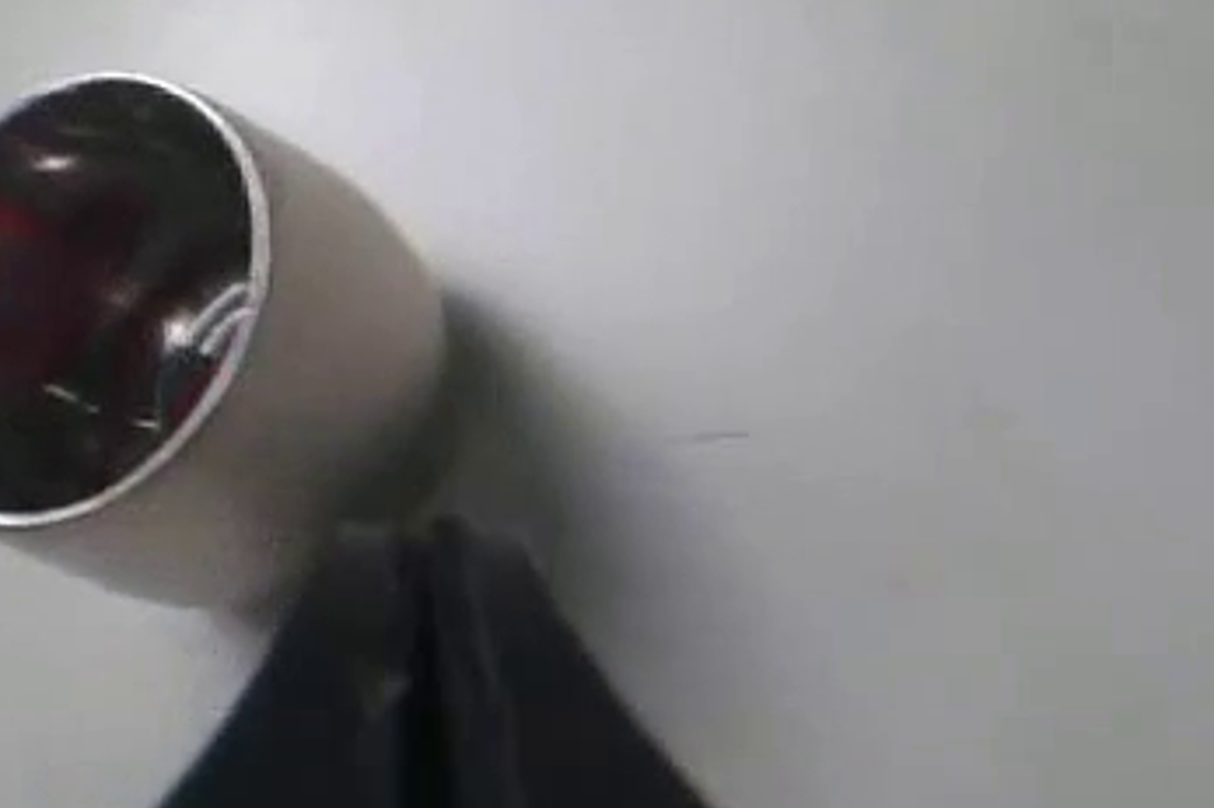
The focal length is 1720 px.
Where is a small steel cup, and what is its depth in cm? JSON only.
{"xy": [155, 341], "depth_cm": 29.0}
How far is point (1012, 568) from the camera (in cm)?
24.9
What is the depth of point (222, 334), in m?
0.29
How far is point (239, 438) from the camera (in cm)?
22.7
